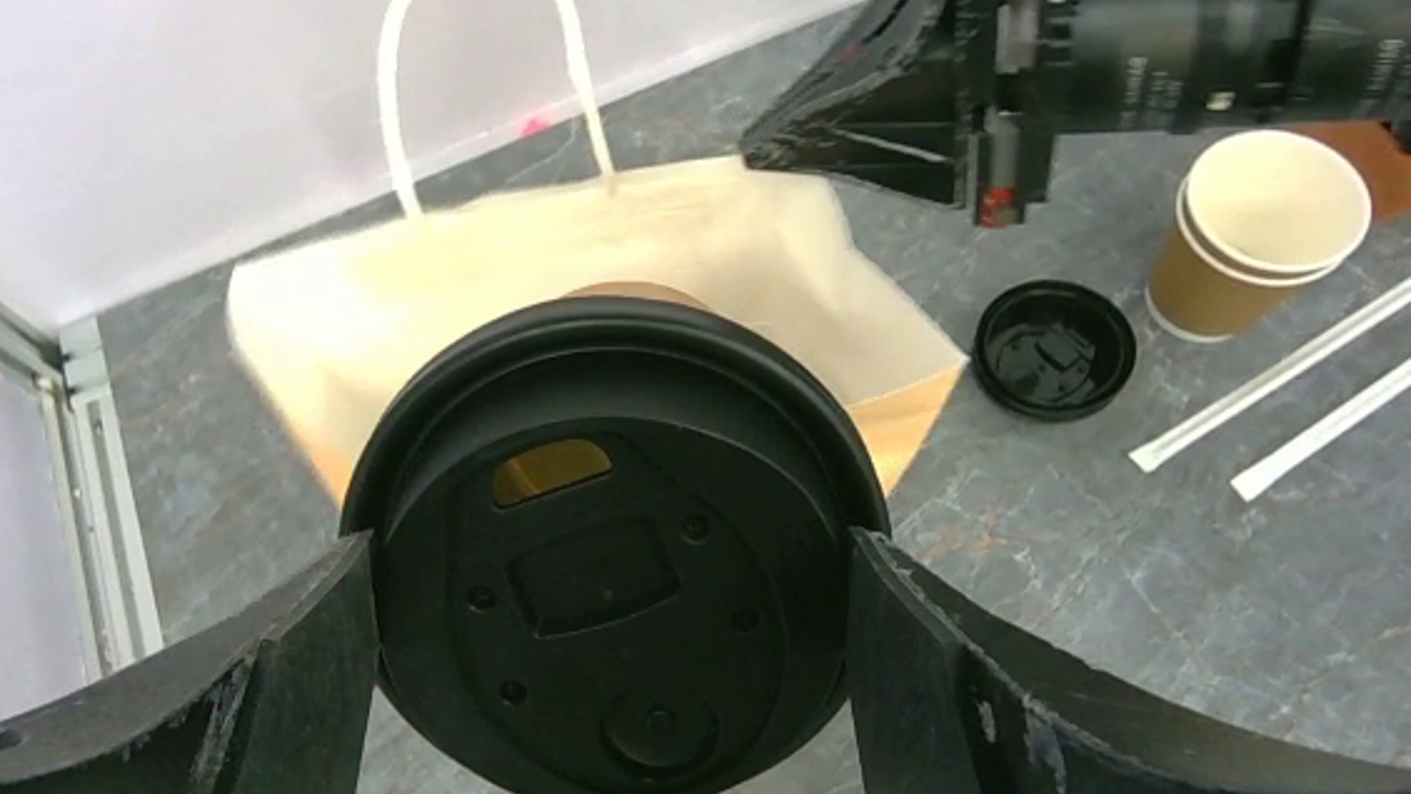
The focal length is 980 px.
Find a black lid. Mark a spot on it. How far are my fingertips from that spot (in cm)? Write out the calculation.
Where the fingertips would meet: at (615, 555), depth ~ 14.9 cm
Black lid: at (1052, 343), depth ~ 59.4 cm
Ahead = object depth - fingertip depth = 59.4 - 14.9 = 44.5 cm
Right of the fingertips ~ 26.2 cm
Down from the fingertips ~ -7.3 cm
Straight-line distance = sqrt(ahead**2 + right**2 + down**2) = sqrt(44.5**2 + 26.2**2 + (-7.3)**2) = 52.2 cm
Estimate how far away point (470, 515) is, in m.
0.145
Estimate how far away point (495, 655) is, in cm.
15.5
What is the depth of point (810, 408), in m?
0.148
